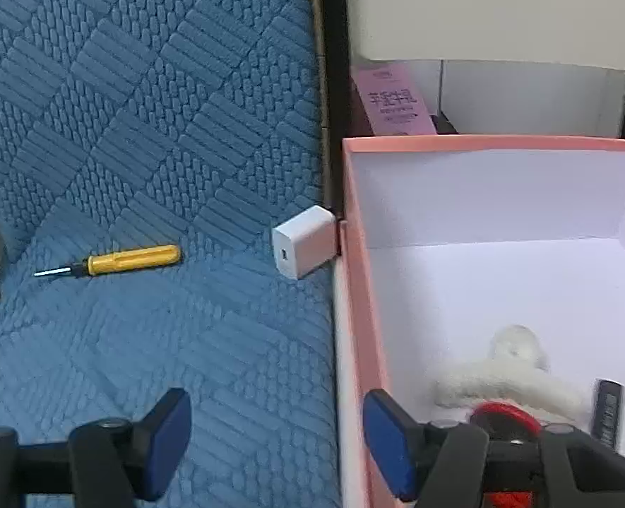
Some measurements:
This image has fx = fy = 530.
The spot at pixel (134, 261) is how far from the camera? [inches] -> 18.6 in.
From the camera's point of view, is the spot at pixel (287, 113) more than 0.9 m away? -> No
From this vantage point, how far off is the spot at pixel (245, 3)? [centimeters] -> It's 36.9 cm away.
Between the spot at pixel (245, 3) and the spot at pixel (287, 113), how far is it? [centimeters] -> Roughly 9.7 cm.
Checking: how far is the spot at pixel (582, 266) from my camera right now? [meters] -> The camera is 0.460 m from the spot at pixel (582, 266).
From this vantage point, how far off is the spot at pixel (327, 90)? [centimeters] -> Around 40.8 cm.
